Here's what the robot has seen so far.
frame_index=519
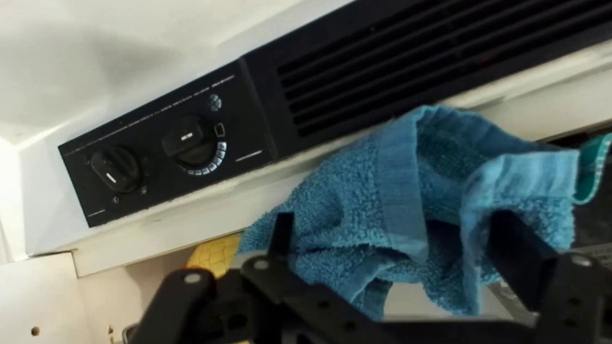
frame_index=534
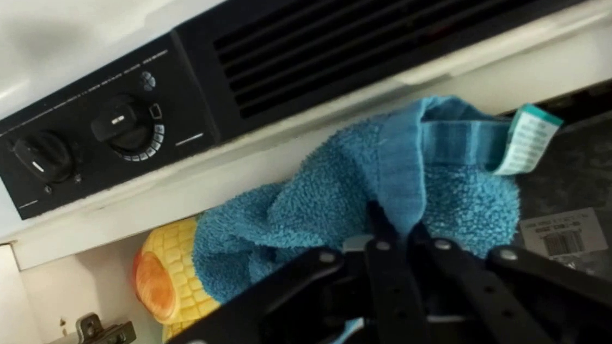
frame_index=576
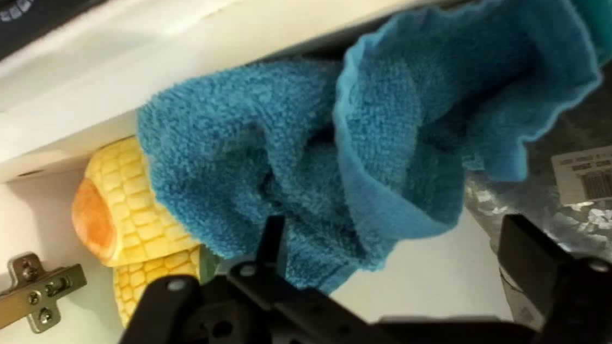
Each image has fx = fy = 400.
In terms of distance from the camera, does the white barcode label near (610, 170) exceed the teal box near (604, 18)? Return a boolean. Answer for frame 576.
true
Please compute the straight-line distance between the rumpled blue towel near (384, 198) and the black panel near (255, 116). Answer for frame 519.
2.9 in
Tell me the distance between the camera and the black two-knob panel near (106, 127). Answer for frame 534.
7.1 in
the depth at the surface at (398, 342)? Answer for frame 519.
3.0 in
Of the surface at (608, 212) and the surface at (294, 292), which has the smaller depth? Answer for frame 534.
the surface at (294, 292)
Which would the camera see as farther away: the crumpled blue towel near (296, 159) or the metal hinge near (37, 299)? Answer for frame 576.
the metal hinge
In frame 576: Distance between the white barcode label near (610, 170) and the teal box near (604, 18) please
5.8 in
